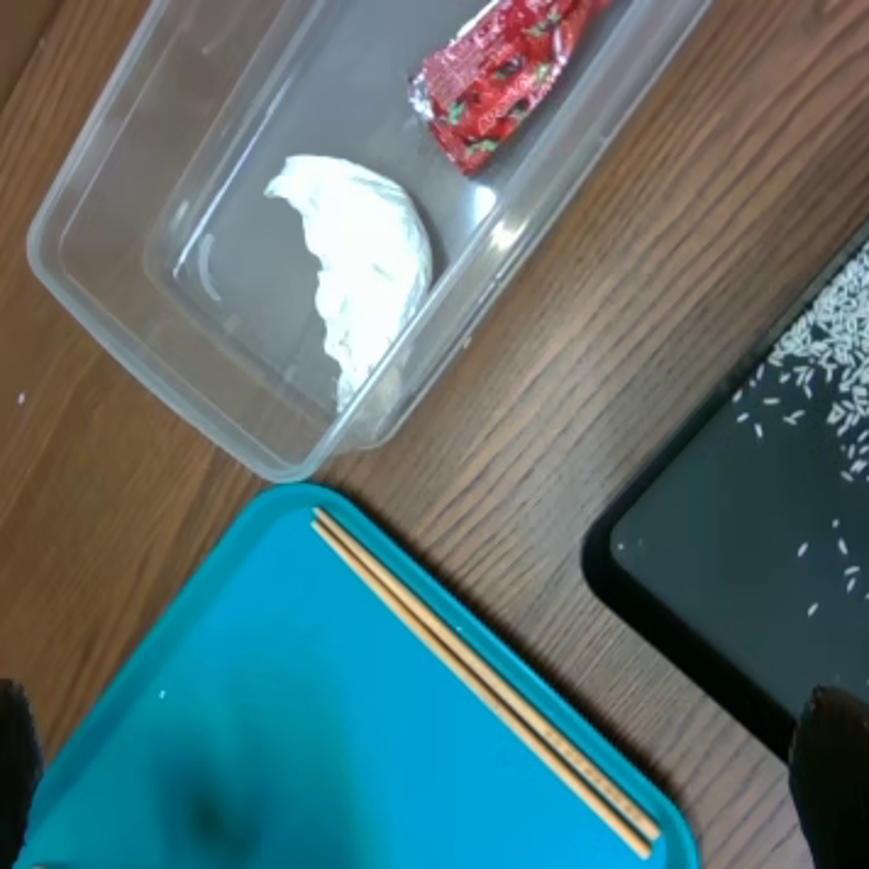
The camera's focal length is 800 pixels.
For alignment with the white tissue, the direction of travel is left.
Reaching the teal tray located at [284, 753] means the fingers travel 7.5 centimeters to the left, 28.5 centimeters down and 26.7 centimeters forward.
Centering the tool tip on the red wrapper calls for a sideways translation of 3.3 centimeters to the right.
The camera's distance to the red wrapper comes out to 37.9 centimeters.
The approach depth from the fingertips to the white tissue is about 32.2 centimeters.
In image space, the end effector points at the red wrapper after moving up.
